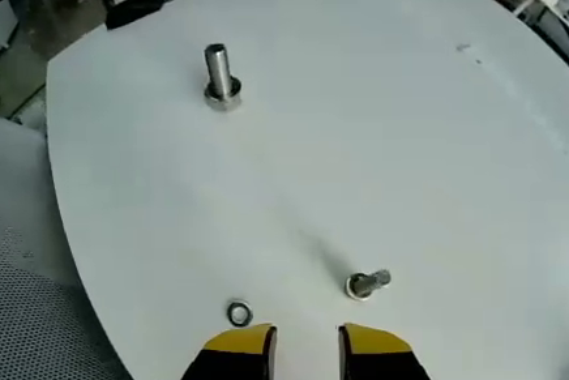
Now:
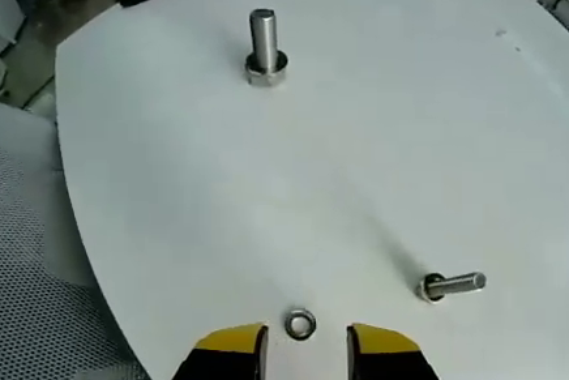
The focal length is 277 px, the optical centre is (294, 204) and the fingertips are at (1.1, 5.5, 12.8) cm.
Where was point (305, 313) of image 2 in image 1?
[245, 303]
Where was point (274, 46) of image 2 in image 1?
[228, 75]
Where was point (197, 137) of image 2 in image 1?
[163, 155]
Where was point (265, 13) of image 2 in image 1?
[218, 48]
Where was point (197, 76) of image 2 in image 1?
[166, 100]
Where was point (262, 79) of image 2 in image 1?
[219, 104]
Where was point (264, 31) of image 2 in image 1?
[217, 64]
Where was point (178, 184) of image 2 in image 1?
[147, 196]
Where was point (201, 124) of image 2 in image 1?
[167, 144]
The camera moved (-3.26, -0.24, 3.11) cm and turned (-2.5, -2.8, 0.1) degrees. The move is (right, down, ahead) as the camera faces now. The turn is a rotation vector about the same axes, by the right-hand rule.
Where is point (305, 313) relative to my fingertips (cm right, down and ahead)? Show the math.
Same point in image 1: (245, 303)
Lens distortion: too large to triangulate
Depth ≈ 15.8 cm
Right of the camera ≈ 0.7 cm
Down from the camera ≈ 6.6 cm
From the fingertips = (right, down, depth) − fingertips = (0.7, 6.6, 15.8) − (1.1, 5.5, 12.8) = (-0.4, 1.1, 3.0) cm
If I closed now, would that point be between the fingertips? no
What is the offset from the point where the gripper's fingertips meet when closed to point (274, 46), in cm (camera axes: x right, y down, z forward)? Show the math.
Same point in image 1: (228, 75)
Lens distortion: too large to triangulate
Depth ≈ 18.7 cm
Right of the camera ≈ -1.5 cm
Down from the camera ≈ -12.1 cm
From the fingertips = (right, down, depth) − fingertips = (-1.5, -12.1, 18.7) − (1.1, 5.5, 12.8) = (-2.6, -17.6, 5.9) cm
If I closed now, would that point be between the fingertips? no
